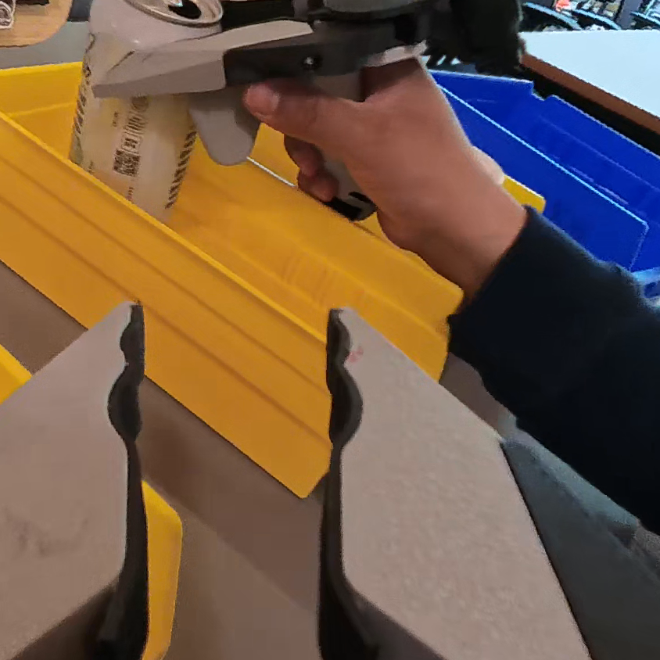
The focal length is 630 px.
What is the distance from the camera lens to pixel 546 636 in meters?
0.069

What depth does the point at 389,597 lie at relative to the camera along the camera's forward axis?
0.232 ft

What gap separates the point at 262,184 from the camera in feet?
1.212

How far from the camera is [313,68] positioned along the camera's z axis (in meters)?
0.278

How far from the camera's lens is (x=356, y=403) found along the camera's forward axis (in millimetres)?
102

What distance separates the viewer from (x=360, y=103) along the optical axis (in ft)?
1.013

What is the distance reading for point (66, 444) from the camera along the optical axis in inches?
3.40

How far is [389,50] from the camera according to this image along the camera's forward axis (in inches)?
11.40

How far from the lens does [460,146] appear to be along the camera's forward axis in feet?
1.060
